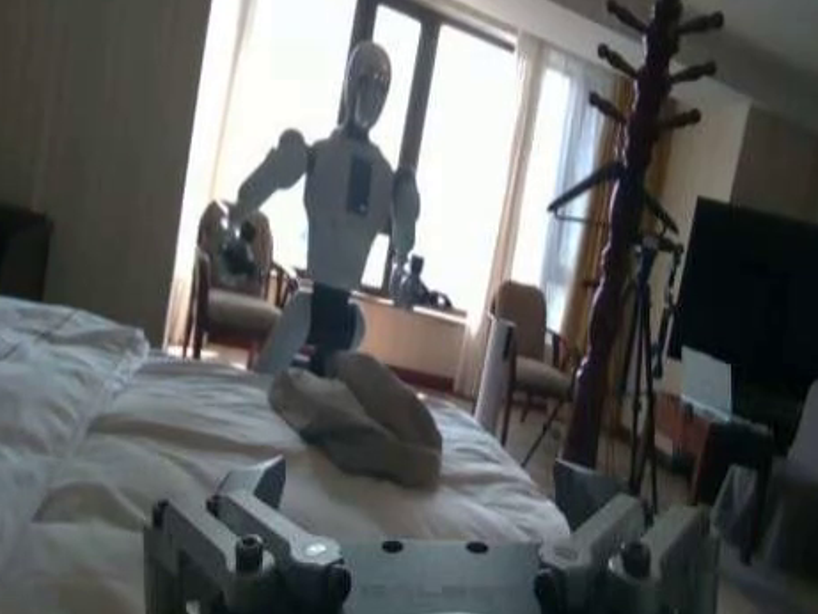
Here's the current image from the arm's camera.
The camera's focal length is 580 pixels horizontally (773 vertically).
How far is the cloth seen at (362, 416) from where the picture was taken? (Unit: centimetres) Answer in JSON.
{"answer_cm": 134.6}
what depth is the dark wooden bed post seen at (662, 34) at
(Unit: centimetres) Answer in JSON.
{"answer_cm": 151.0}
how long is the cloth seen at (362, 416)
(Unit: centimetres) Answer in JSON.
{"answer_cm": 38.0}
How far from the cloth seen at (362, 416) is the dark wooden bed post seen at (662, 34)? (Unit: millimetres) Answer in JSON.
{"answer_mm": 1077}
